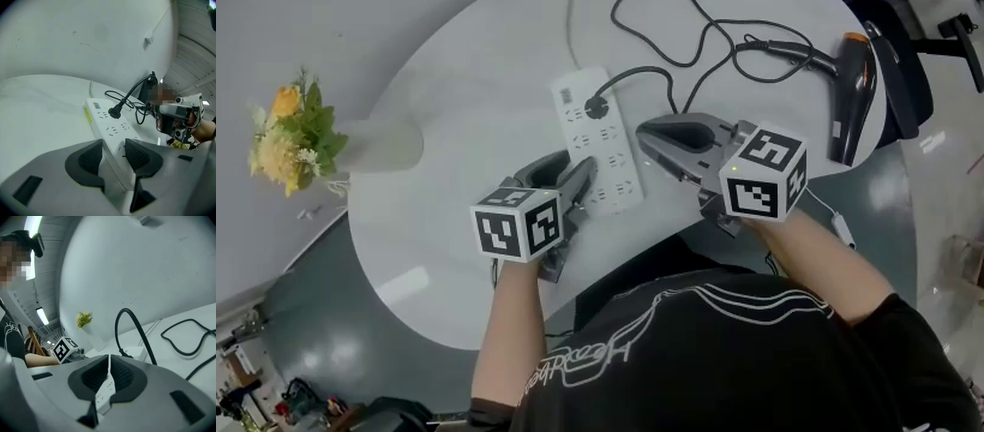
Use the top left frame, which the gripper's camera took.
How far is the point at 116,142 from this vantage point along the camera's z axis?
4.12 inches

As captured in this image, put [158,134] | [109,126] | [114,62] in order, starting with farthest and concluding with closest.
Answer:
[114,62] → [158,134] → [109,126]

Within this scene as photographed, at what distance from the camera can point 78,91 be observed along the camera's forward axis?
9.14 inches

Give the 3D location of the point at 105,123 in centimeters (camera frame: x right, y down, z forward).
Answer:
(-0.6, 2.9, 12.3)

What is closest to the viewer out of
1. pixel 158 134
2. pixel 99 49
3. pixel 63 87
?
pixel 63 87

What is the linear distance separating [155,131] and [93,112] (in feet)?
1.059

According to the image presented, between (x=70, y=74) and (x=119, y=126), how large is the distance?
377 millimetres

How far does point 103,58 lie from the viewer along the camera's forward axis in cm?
35.1

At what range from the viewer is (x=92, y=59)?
32.3 centimetres

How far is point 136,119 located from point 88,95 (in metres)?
0.232

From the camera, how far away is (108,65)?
1.344 ft

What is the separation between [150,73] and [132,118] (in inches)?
42.58

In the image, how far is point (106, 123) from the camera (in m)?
0.123

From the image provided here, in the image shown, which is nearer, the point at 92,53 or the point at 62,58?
the point at 62,58

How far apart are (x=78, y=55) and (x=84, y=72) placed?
103mm

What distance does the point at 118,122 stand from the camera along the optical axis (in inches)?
5.16

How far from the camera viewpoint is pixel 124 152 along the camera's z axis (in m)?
0.097

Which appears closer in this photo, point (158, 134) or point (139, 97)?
point (158, 134)

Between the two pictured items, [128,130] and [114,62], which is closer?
[128,130]

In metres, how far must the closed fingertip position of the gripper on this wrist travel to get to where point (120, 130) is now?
0.015

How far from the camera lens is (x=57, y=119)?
0.401ft

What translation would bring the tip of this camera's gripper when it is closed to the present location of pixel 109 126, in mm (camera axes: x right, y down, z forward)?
(-16, -17, 11)

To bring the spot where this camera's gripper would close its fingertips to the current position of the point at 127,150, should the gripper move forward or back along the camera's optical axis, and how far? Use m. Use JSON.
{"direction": "back", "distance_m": 0.019}

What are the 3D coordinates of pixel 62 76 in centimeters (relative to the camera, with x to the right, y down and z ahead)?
(-23.2, -15.9, 27.0)

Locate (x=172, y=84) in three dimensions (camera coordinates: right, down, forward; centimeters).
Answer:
(441.4, -163.5, 304.4)

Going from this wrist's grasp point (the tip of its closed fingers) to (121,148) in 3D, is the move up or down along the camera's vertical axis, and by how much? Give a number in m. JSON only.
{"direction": "down", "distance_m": 0.019}

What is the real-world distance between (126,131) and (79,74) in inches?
15.52
